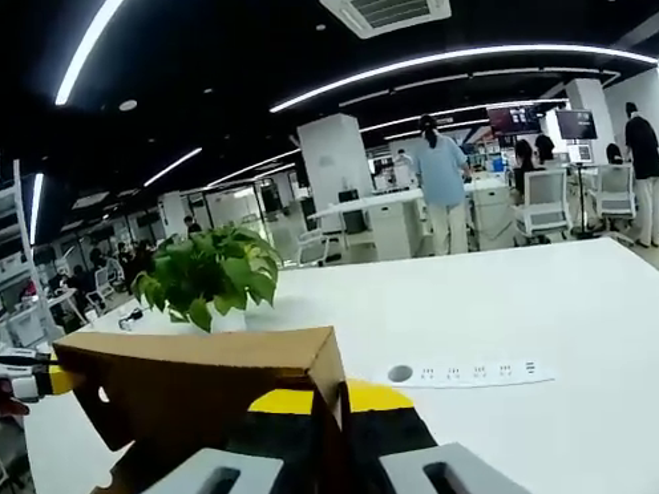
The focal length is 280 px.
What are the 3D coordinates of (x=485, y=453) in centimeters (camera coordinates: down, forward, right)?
(22.9, 21.2, 17.6)

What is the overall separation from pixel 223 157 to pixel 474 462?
6083 mm

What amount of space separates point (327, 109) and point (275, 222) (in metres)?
2.50

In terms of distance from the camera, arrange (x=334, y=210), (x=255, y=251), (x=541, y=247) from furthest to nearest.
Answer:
1. (x=334, y=210)
2. (x=541, y=247)
3. (x=255, y=251)

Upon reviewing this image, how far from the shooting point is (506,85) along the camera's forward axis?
398.4 cm

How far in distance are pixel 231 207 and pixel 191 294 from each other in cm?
517.7

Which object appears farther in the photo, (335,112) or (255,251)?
(335,112)

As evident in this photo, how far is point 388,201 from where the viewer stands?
2993 mm

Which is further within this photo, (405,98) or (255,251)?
(405,98)

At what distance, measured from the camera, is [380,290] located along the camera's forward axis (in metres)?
0.75

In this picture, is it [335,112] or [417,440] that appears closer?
[417,440]

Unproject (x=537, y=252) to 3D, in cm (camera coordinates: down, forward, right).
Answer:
(1.0, 67.8, 62.9)

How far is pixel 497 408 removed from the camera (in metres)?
0.27

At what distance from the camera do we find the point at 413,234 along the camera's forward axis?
3.19m

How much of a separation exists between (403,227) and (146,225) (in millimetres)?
5365

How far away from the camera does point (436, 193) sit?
2.41m

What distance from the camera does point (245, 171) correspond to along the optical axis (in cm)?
543.2

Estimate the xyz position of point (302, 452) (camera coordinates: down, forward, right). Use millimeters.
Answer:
(55, 60, -7)

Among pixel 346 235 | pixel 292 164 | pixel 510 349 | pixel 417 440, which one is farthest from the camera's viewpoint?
pixel 292 164

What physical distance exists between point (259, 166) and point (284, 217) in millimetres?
1190

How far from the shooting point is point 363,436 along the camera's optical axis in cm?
6.8

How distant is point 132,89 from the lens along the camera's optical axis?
2.21 metres

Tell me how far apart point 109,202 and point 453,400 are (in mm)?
6825
